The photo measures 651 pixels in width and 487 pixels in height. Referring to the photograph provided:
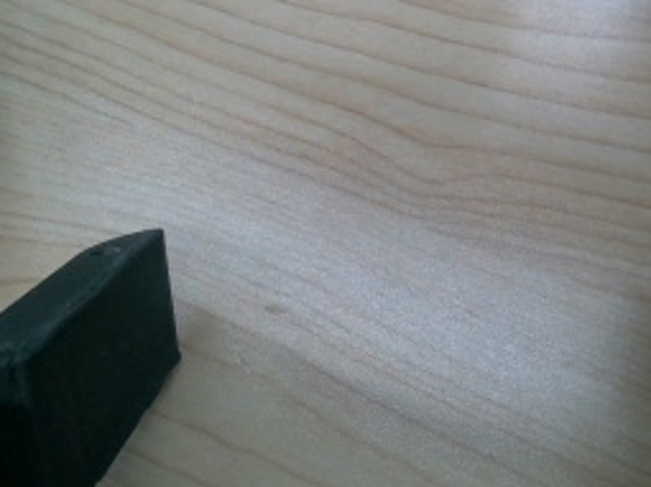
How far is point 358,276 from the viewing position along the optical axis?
10.4 cm

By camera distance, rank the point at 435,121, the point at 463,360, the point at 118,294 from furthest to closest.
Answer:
1. the point at 435,121
2. the point at 463,360
3. the point at 118,294

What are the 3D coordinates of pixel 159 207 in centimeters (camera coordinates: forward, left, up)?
(11.4, 3.3, 0.7)

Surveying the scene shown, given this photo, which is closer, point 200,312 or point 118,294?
point 118,294

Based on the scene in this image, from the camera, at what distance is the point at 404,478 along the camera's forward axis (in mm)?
89

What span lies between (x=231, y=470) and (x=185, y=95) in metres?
0.079

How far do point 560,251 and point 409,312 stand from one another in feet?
0.103

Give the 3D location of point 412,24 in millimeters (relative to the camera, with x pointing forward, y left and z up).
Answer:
(129, -21, 53)

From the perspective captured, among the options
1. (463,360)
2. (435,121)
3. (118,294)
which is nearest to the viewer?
(118,294)

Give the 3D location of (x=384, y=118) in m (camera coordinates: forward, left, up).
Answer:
(0.118, -0.013, 0.027)

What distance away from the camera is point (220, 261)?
0.354 feet

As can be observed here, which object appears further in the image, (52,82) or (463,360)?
(52,82)

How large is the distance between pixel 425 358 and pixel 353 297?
0.017m

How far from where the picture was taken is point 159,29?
13.5 cm

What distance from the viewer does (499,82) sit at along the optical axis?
12.0 cm

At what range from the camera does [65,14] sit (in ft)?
0.459

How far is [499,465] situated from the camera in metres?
0.088

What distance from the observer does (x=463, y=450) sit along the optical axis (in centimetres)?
8.9

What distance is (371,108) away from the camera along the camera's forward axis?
120 millimetres

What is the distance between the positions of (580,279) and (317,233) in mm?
50

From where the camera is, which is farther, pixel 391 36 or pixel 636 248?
pixel 391 36

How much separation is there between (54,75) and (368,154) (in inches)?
2.97

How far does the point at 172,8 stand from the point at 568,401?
0.124 m
